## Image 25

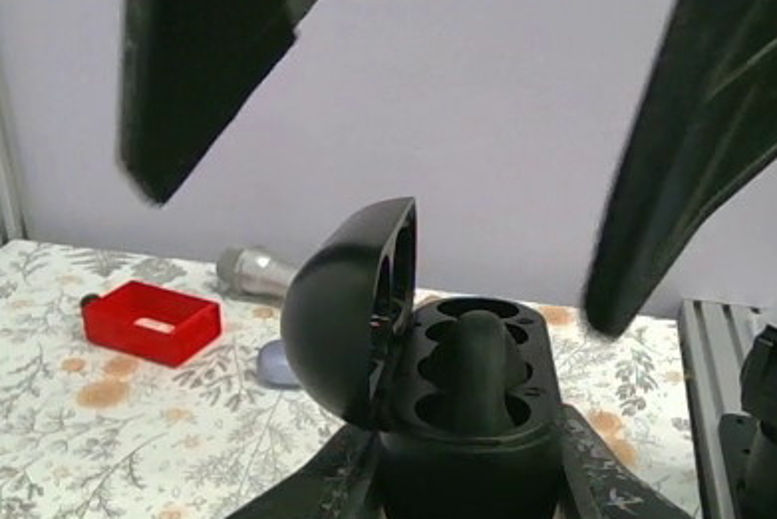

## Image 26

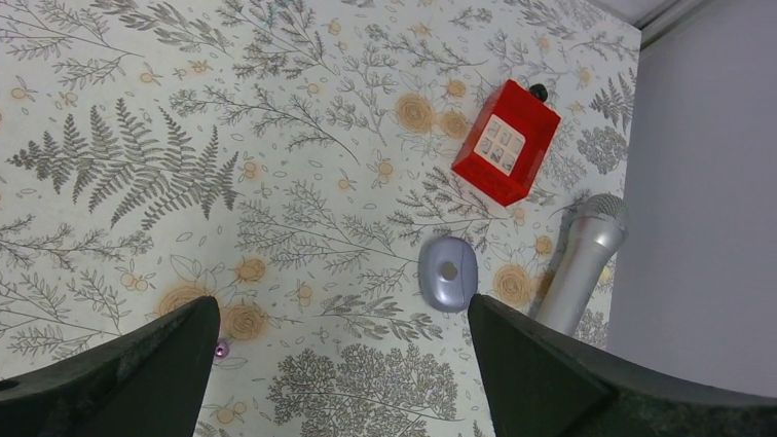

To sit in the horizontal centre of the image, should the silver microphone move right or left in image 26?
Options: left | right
left
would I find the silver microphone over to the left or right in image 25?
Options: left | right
left
